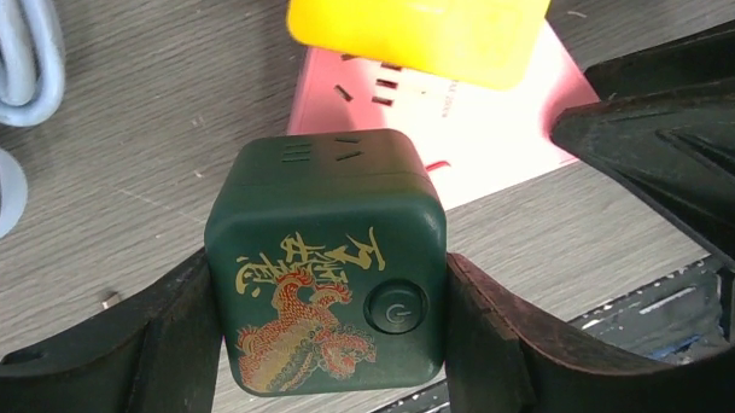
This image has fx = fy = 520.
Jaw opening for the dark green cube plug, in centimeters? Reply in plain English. 5.4 centimetres or so.
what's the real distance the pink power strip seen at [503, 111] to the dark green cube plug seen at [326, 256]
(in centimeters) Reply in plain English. Approximately 10.5 centimetres.
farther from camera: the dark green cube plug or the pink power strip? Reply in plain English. That's the pink power strip.
